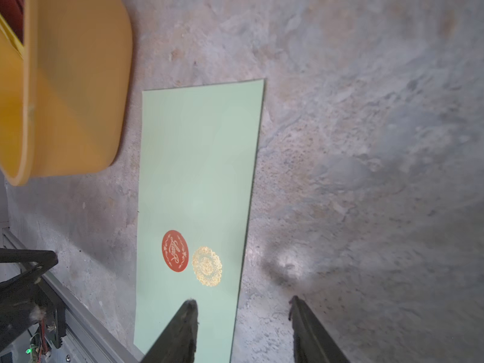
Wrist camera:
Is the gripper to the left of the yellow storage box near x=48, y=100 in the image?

nope

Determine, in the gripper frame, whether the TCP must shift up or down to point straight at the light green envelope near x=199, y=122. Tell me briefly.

Shift up.

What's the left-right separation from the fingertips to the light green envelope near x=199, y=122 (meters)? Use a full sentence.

Measured left/right from the fingertips, the light green envelope near x=199, y=122 sits 0.030 m to the left.

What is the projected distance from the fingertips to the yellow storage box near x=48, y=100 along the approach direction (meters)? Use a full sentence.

The forward offset of the yellow storage box near x=48, y=100 from the gripper's fingertips along the approach axis is 0.079 m.

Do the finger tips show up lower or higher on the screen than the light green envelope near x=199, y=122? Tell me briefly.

In the image, the finger tips appear lower than the light green envelope near x=199, y=122.

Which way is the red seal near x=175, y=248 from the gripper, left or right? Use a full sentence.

To reach the red seal near x=175, y=248, the hand has to go left.

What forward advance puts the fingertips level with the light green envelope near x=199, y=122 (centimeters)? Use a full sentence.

Projected onto the approach axis, the distance from the fingertips to the light green envelope near x=199, y=122 comes to 7.9 cm.

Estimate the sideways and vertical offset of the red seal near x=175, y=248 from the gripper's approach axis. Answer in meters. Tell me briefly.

You'd move 0.053 m to the left and 0.021 m down.

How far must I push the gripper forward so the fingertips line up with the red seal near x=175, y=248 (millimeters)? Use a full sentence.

To be level with the red seal near x=175, y=248, the gripper must still advance 61 mm.

